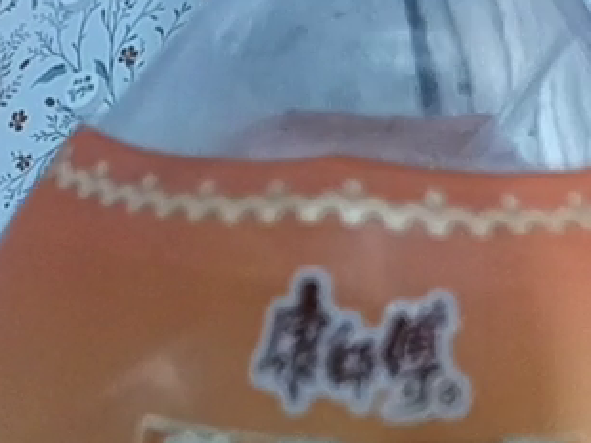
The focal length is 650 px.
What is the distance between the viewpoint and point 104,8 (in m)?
0.44

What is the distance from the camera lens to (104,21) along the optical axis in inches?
17.28

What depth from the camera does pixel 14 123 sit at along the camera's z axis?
437 millimetres

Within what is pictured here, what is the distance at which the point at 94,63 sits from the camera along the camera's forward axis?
0.43 meters

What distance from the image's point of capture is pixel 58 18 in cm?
45.5
